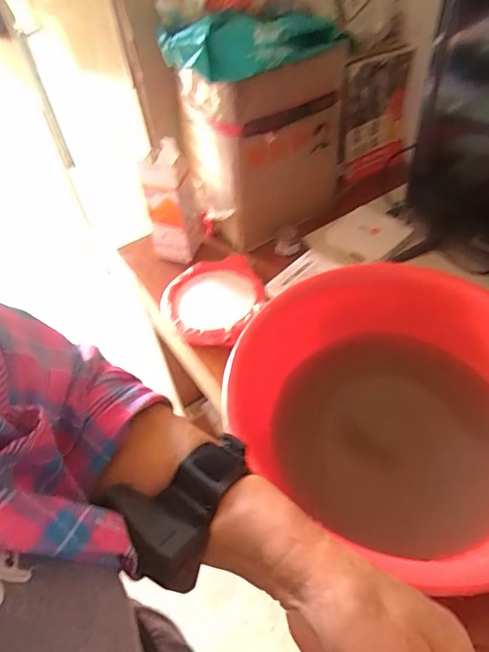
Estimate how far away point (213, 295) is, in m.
0.700
